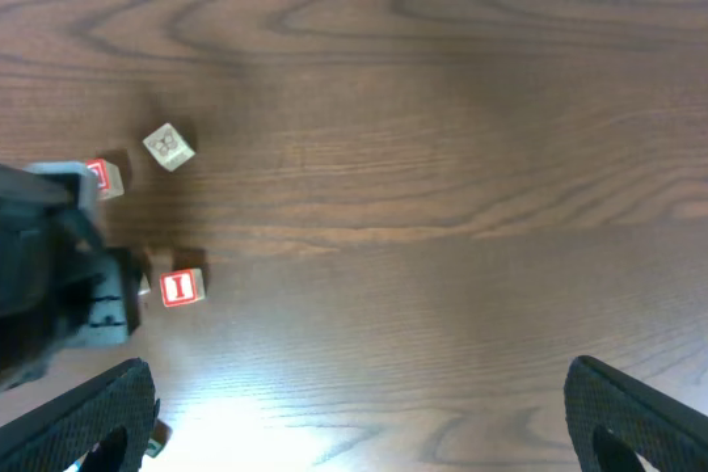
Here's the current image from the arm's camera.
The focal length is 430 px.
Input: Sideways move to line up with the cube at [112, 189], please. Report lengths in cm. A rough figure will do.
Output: left by 23 centimeters
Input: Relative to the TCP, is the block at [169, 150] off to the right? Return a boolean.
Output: false
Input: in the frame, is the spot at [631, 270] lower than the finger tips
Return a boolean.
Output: false
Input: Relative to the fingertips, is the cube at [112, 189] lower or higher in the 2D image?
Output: higher
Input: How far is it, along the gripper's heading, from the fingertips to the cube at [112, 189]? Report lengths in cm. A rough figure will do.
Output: 31 centimeters
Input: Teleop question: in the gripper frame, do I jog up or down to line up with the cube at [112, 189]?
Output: down
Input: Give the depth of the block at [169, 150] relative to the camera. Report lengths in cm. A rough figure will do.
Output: 40 centimeters
